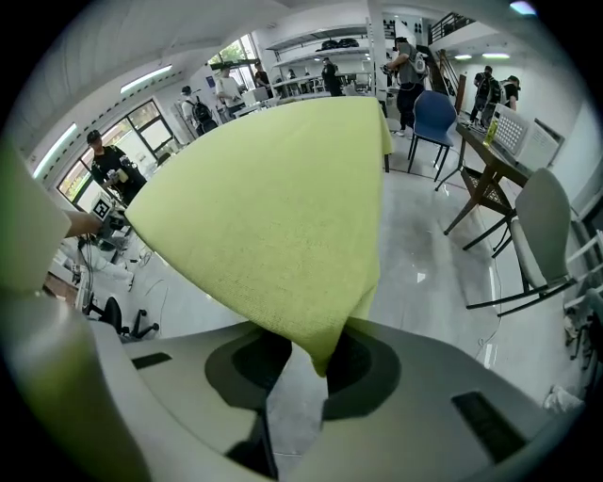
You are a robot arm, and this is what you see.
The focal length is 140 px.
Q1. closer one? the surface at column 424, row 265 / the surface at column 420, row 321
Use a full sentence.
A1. Of the surface at column 424, row 265 and the surface at column 420, row 321, the shallower in depth is the surface at column 420, row 321.

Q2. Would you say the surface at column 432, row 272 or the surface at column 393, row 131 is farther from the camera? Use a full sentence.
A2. In terms of distance to the camera, between the surface at column 432, row 272 and the surface at column 393, row 131 the larger belongs to the surface at column 393, row 131.

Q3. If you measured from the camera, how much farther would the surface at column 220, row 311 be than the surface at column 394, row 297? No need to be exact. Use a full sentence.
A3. The front-to-back separation from the surface at column 394, row 297 back to the surface at column 220, row 311 is 26 centimeters.

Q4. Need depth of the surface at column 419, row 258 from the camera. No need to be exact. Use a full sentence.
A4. From where the picture was taken, the surface at column 419, row 258 is about 106 centimeters away.

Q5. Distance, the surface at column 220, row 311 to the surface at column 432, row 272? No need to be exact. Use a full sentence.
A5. The vector from the surface at column 220, row 311 to the surface at column 432, row 272 has a length of 199 centimeters.

